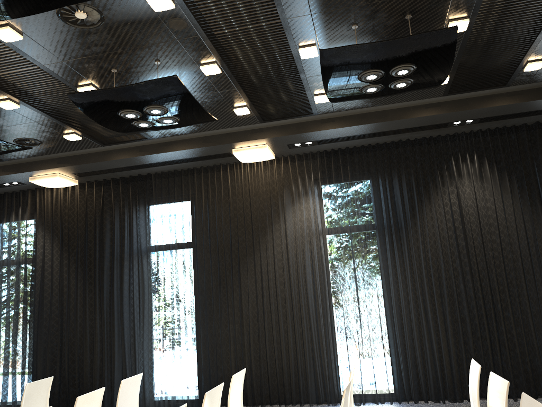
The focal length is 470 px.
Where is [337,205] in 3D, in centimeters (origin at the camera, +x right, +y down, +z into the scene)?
(93, 3, 658)

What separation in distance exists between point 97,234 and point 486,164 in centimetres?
575

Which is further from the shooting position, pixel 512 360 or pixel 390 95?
pixel 512 360

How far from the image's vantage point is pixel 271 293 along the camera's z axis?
6.50 m

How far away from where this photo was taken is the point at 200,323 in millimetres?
6643

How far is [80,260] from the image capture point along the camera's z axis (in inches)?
287

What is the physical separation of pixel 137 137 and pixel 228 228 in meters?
1.82

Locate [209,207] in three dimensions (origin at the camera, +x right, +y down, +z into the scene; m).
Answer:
(-0.92, 0.06, 6.97)

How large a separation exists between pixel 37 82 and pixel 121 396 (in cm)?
311

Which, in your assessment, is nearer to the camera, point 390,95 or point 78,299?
point 390,95

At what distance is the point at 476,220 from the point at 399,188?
1062mm

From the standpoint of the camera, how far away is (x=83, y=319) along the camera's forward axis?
7.05m

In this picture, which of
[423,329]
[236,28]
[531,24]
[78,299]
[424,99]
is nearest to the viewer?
[236,28]

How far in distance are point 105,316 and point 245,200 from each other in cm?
272

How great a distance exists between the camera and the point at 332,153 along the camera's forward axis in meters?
6.71

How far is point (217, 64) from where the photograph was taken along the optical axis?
446 centimetres

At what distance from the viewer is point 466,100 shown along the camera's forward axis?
18.8ft

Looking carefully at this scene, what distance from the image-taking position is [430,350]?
5.95 metres

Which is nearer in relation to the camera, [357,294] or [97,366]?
[357,294]

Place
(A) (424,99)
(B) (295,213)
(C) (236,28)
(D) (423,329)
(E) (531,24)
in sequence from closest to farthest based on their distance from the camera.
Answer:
(C) (236,28)
(E) (531,24)
(A) (424,99)
(D) (423,329)
(B) (295,213)

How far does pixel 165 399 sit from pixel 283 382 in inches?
66.7

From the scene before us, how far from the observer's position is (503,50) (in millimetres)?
4664

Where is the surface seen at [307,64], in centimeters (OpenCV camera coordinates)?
(36, -136, 461)
